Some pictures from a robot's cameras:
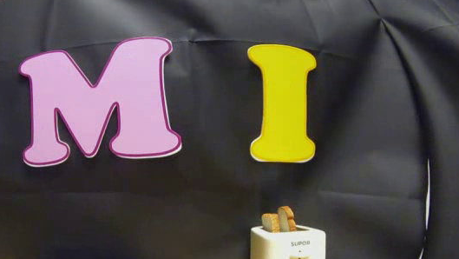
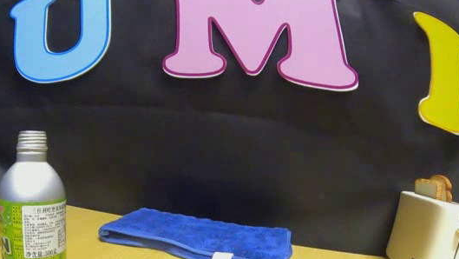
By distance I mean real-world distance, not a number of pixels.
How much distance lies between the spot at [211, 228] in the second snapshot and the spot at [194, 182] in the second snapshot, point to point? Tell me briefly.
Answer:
Somewhere around 4.8 in.
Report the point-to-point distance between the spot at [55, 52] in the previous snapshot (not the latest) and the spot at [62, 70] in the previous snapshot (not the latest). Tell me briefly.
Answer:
My estimate is 2.9 in.
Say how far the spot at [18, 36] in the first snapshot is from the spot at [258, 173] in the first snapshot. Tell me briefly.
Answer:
About 31.5 in apart.
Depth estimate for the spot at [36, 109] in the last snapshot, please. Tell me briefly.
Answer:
25.3 in, roughly.
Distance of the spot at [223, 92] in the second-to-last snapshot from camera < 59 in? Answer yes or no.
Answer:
yes
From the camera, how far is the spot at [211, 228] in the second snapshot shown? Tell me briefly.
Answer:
22.7 in or so.
